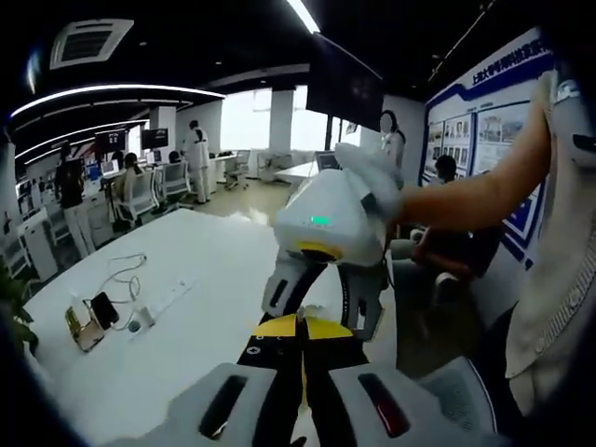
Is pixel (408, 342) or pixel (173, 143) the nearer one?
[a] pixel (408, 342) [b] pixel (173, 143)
[a] pixel (408, 342)

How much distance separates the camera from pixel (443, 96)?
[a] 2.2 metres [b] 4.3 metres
[a] 2.2 metres

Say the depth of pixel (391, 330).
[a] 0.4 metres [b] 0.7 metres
[a] 0.4 metres

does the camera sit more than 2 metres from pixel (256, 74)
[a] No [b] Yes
[b] Yes

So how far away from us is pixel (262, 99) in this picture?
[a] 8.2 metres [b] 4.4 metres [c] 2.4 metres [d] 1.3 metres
[b] 4.4 metres

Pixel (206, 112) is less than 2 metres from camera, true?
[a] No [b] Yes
[a] No

